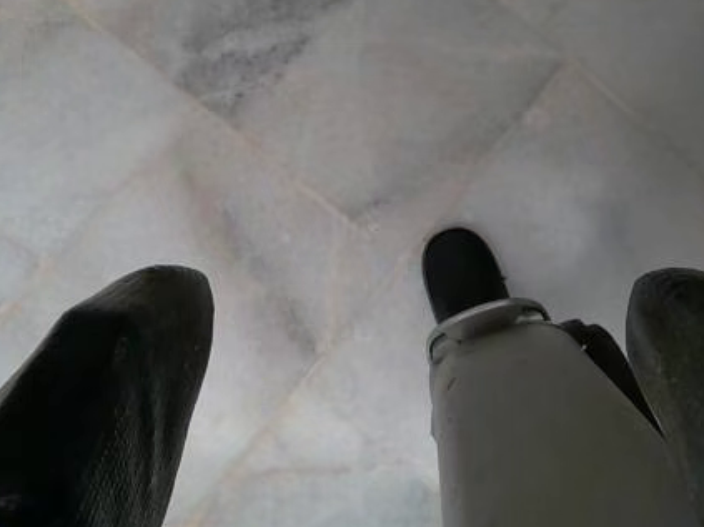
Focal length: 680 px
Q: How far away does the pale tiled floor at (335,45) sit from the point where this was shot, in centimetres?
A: 65.6 centimetres.
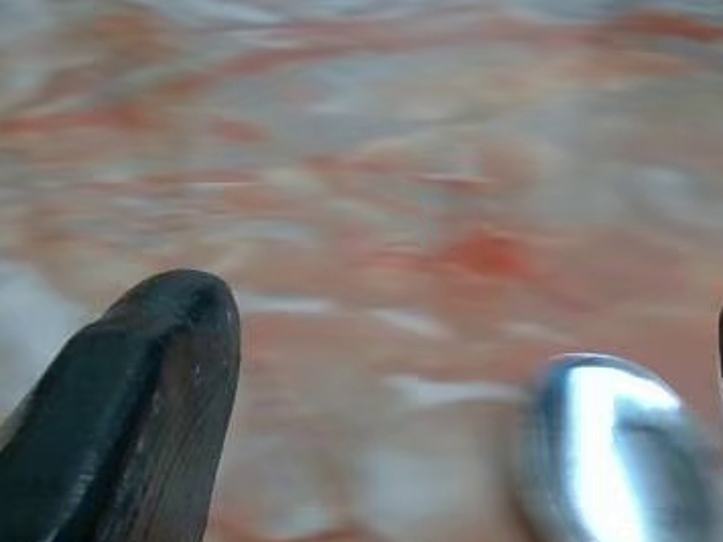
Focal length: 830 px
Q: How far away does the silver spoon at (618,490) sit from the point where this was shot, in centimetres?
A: 16.2 centimetres.
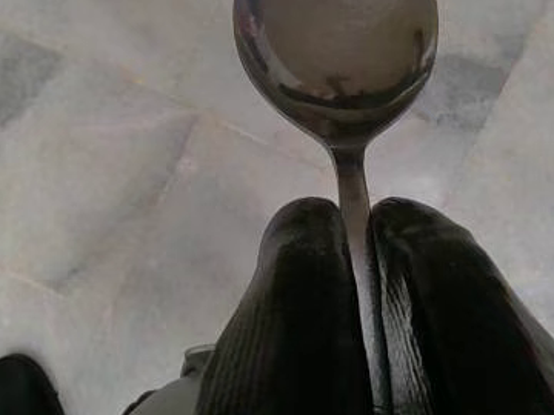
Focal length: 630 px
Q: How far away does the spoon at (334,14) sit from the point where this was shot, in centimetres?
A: 11.1 centimetres.
